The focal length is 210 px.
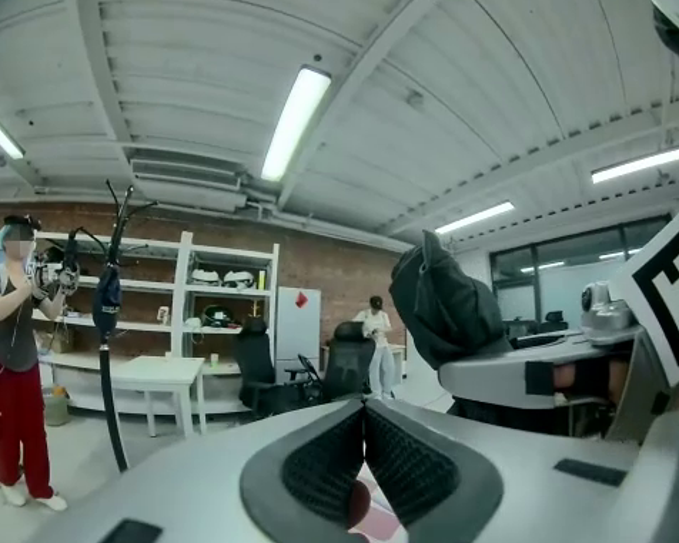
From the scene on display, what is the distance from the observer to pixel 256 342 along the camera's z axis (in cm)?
206.3

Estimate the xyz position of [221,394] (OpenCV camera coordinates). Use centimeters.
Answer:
(-145.6, 144.0, 222.1)

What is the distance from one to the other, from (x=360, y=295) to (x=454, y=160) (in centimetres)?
249.3

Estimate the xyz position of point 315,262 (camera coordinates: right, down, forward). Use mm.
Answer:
(-376, -138, 3440)

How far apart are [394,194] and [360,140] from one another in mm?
1103

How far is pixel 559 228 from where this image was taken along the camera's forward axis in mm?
2797

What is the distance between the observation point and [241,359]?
1.784m

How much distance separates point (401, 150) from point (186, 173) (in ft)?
7.884

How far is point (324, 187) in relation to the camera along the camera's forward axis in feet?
9.465

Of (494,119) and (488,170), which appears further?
(488,170)

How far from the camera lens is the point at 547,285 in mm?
3062

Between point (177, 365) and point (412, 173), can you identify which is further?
point (412, 173)

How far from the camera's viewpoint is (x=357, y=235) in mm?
3496

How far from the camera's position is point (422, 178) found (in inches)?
99.83

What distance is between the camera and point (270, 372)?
80.71 inches

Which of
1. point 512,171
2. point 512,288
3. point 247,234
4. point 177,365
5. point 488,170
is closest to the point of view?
point 177,365

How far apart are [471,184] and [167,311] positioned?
3.810 metres
